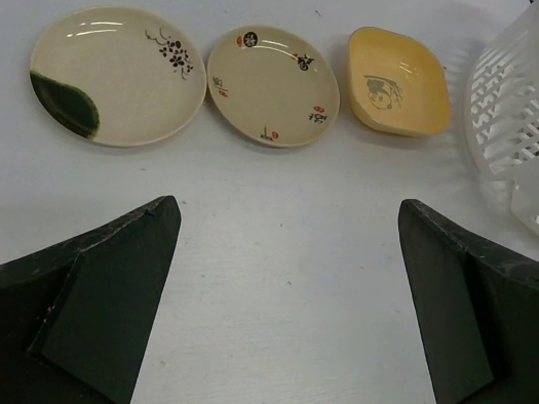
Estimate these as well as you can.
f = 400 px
On which side, left or right, of the fingers is the yellow plate seen at 399,94?
A) right B) left
A)

What distance is the cream plate seen at 114,76 from the robot's fingertips?
A) 57.0 centimetres B) 30.5 centimetres C) 16.3 centimetres
B)

Need depth of the yellow plate seen at 399,94 from the camera.
A) 52.4 centimetres B) 31.6 centimetres
A)

